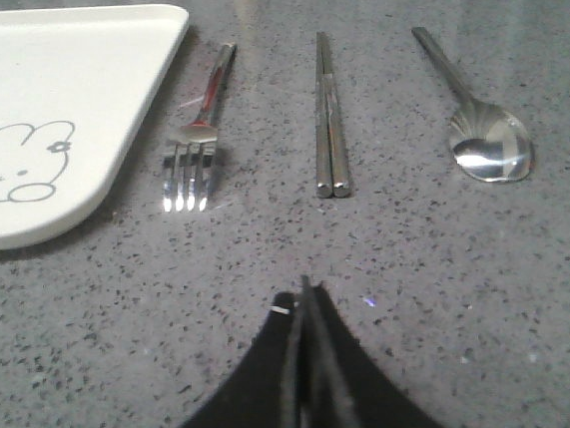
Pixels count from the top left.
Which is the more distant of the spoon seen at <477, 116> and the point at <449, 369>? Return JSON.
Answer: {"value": "spoon seen at <477, 116>"}
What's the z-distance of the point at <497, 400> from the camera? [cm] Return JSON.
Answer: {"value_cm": 14}
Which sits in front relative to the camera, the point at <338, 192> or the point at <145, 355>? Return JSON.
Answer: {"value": "point at <145, 355>"}
